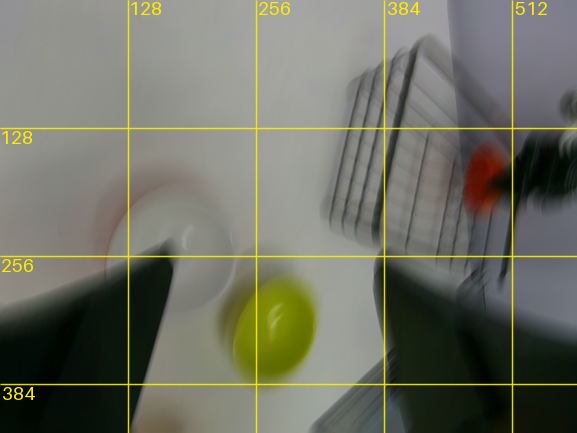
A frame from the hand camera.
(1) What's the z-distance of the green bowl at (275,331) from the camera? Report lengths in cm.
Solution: 42.7
